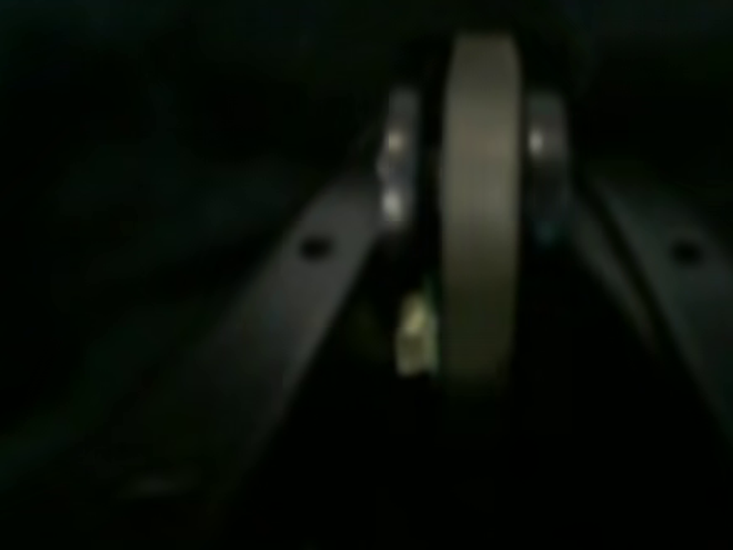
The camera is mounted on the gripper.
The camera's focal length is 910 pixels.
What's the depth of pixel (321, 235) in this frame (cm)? It's 8.8 centimetres away.
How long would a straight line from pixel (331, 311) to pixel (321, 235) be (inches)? That's roughly 0.5 inches.
